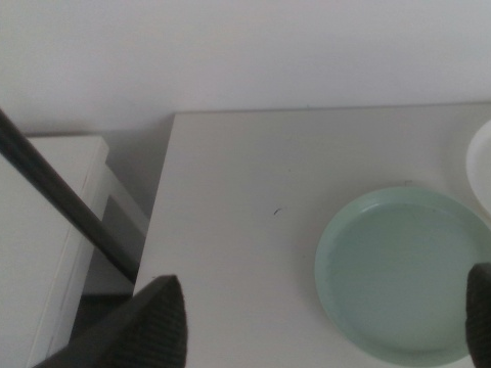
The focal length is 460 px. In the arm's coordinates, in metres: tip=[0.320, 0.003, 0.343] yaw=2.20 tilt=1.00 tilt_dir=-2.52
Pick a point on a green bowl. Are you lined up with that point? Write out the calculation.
Green bowl: pixel (412, 276)
Going straight down, the gripper lands: below the image
Offset right in the image ≈ 0.090 m
Offset up in the image ≈ 0.152 m
Image right, in the arm's axes = (cos(yaw), sin(yaw)) = (cos(2.20), sin(2.20)) = (-0.589, 0.808)
Image up, in the arm's axes = (-sin(yaw), cos(yaw)) = (-0.808, -0.589)
Move = offset right × image right + offset up × image up = 0.090 × (-0.589, 0.808) + 0.152 × (-0.808, -0.589) = (-0.176, -0.017) m
Goal = tip + move = (0.320, 0.003) + (-0.176, -0.017) = (0.144, -0.014) m
Length of the move = √((-0.176)² + (-0.017)²) = 0.177 m
Lined up (within 0.02 m)? 0.177 ≥ 0.02, so no
